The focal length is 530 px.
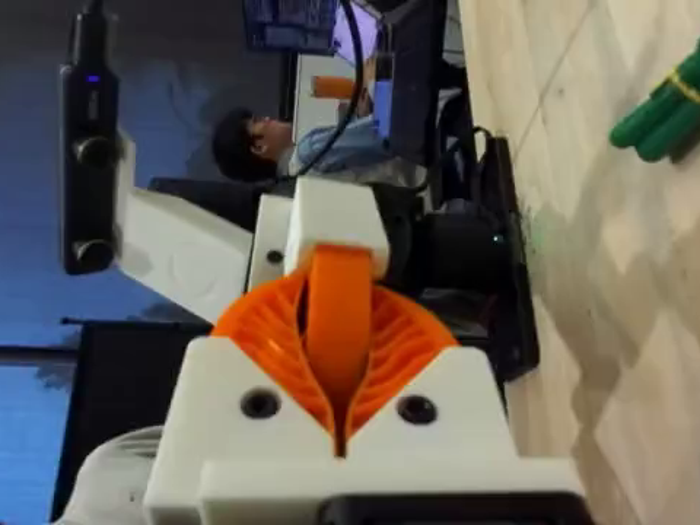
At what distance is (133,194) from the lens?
284 millimetres

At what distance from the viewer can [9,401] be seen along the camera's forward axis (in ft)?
5.317

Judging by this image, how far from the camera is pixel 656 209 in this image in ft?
0.835

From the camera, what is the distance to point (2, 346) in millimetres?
1622

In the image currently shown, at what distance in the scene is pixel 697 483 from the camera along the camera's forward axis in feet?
0.738

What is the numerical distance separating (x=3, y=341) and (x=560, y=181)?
1790 millimetres

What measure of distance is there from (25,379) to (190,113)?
3.355 feet

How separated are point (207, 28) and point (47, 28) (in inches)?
20.53

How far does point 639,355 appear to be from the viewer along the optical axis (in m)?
0.264

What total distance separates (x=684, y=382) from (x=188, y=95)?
1.874 m

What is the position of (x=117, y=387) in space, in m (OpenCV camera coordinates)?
(-0.594, 0.319, 1.344)

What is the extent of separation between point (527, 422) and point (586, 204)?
160 millimetres

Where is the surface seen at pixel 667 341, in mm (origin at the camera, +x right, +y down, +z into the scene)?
(142, 36, 245)

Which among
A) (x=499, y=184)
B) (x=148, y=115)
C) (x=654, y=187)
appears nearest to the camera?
(x=654, y=187)

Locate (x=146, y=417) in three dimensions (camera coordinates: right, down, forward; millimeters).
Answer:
(-514, 393, 1335)

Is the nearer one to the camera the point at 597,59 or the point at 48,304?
the point at 597,59

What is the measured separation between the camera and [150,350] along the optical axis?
4.572 feet

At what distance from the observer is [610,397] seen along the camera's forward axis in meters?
0.286

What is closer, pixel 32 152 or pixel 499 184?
pixel 499 184

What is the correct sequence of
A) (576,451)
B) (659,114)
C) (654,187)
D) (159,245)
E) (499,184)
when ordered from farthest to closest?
1. (499,184)
2. (576,451)
3. (159,245)
4. (654,187)
5. (659,114)

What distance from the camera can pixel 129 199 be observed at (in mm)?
285

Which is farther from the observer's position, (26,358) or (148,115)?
(148,115)

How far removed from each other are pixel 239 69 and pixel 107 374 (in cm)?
112.2
